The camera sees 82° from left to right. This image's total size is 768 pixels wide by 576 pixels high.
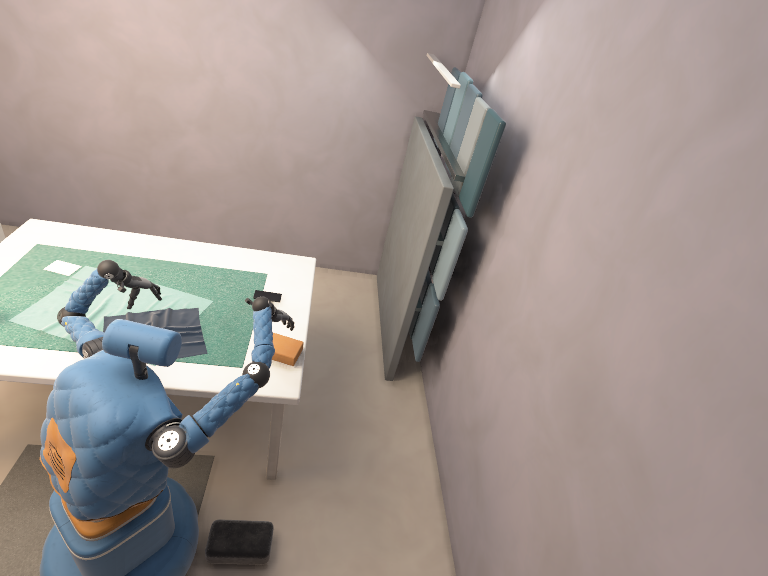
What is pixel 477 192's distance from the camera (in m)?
2.032

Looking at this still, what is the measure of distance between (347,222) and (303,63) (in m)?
1.239

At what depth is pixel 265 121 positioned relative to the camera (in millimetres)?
3187

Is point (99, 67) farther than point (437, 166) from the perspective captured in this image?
Yes

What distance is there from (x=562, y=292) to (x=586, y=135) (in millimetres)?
549

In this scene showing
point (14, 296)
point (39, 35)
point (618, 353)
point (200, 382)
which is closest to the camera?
point (618, 353)

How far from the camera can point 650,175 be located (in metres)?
1.200

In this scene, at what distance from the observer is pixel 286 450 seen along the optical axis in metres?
2.468

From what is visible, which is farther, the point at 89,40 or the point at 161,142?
the point at 161,142

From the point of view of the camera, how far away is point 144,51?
287.9 cm

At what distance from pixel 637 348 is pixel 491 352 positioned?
91.5cm

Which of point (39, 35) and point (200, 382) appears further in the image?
point (39, 35)

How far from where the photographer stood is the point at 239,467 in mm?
2335

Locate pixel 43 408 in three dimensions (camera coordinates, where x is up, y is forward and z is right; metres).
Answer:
(-0.651, 2.375, -1.839)

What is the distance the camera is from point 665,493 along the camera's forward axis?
1.023 m

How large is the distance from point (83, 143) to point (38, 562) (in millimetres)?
2697

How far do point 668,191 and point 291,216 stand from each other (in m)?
2.952

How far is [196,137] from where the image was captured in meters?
3.225

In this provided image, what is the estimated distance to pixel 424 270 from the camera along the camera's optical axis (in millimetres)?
2499

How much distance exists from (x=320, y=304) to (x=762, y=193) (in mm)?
2972

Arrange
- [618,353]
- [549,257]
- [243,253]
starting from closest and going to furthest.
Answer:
[618,353] → [549,257] → [243,253]

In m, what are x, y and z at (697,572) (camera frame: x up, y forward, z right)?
(-0.596, 0.922, 0.657)

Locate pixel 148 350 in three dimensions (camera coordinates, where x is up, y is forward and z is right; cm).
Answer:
(-19.2, 134.9, -72.3)
